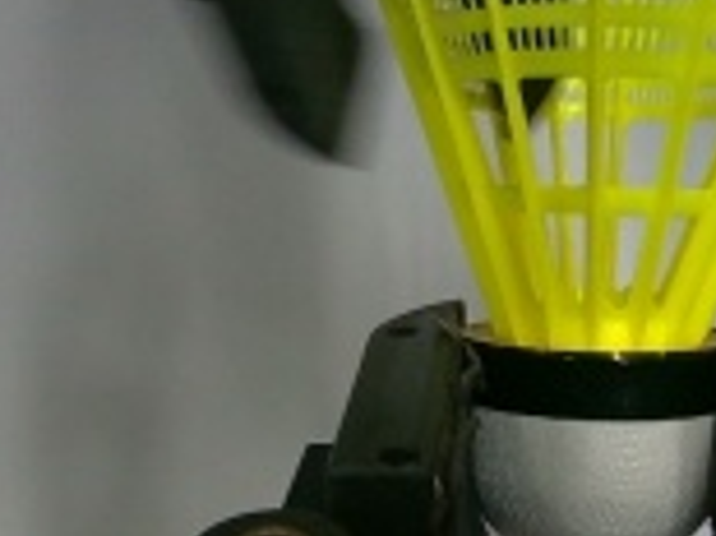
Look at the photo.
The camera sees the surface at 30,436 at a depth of 0.208 m.
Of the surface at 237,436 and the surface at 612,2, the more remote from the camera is the surface at 237,436.
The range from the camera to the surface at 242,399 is 0.202 m.
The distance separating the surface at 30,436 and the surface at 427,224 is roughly 0.090 m.
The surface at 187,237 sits 0.216 m from the camera.
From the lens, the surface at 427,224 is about 0.207 m away.
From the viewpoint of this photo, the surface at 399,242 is 0.207 m away.
